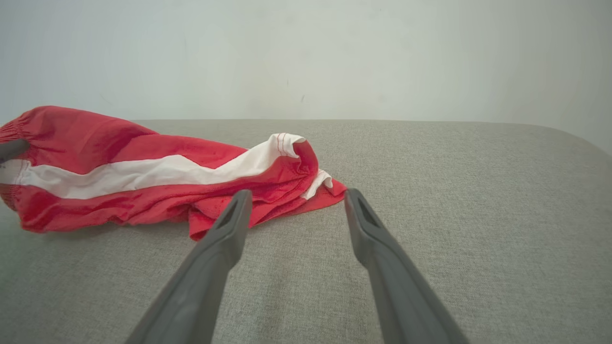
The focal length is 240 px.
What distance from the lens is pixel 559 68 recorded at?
1.455 ft

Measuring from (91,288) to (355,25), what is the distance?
575 mm

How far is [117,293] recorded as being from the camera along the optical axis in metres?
0.172

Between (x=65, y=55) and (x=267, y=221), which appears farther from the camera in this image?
(x=65, y=55)

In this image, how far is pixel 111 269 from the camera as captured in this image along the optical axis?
0.187 metres

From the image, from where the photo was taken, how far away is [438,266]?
17.2 cm

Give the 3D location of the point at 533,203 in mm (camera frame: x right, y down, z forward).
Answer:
(212, 12, 215)

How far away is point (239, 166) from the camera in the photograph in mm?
201

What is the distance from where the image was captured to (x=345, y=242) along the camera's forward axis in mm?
191

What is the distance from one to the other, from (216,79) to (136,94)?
258 millimetres

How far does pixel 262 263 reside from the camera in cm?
18.2

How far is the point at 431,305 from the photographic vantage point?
0.061 metres

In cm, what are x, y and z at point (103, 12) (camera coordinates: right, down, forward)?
(-49.9, -43.4, 53.3)

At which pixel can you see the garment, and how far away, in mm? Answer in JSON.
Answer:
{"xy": [143, 172], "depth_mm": 210}

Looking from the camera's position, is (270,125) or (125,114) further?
(125,114)

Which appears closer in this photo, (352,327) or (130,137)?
(352,327)

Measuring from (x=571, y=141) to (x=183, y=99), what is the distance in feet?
2.632

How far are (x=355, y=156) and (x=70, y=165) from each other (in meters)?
0.303
